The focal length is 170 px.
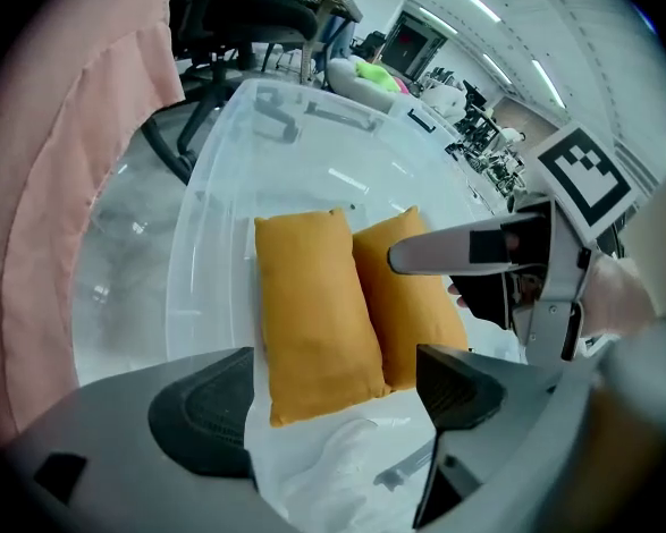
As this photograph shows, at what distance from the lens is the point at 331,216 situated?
1.012 ft

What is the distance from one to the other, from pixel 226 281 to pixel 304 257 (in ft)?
0.705

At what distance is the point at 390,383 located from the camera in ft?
0.888

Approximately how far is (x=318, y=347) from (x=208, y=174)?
235 mm

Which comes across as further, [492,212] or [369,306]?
[492,212]

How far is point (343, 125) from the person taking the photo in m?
0.330

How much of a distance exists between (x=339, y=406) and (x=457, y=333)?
0.230 meters

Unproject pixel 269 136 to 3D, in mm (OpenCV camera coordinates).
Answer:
(-142, -287, 314)

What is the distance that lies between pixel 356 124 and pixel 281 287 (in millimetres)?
398

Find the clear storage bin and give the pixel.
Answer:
(201, 203)

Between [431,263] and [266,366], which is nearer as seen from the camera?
[431,263]

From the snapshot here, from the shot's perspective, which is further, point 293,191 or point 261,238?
point 293,191

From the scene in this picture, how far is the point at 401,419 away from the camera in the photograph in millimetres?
365

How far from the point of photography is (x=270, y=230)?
277mm

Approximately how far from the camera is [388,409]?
0.365 meters

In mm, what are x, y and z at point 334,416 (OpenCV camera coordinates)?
(1, 347, 322)

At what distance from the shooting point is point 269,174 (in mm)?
483

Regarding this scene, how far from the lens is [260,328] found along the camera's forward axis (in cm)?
34.0
